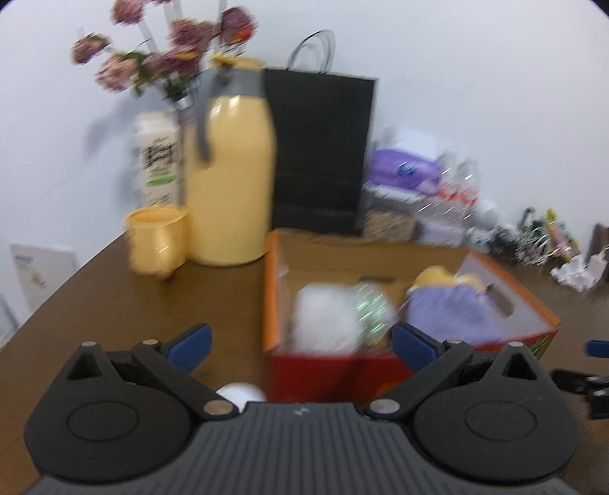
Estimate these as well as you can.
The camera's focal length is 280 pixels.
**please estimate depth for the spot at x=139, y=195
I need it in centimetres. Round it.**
46 centimetres.

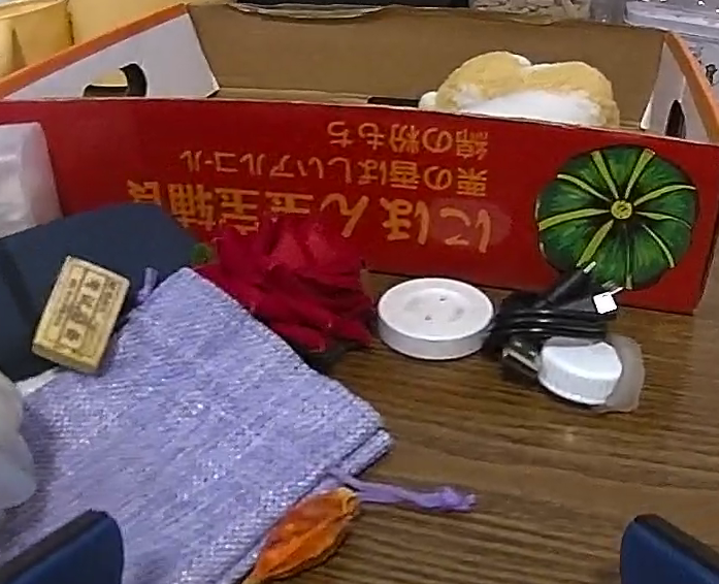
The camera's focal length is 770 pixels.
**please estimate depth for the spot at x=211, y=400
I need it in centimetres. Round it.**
22 centimetres.

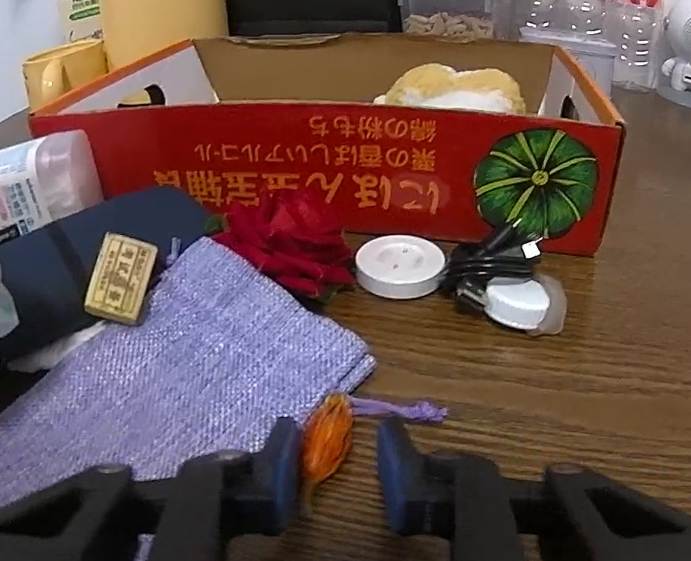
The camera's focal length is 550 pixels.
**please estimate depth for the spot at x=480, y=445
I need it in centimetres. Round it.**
17 centimetres.

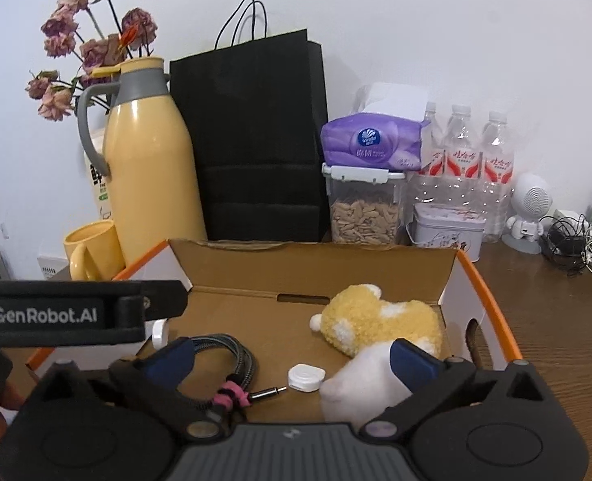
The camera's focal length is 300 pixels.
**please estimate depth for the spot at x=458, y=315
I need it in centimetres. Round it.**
24 centimetres.

